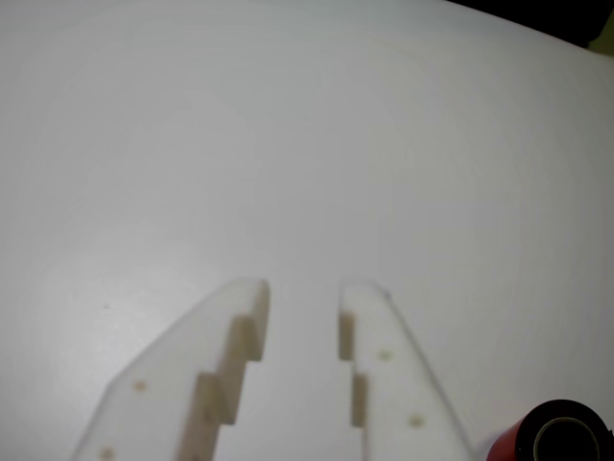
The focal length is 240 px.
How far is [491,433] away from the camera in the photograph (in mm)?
243

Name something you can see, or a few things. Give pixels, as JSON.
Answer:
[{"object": "red roll", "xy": [551, 433]}]
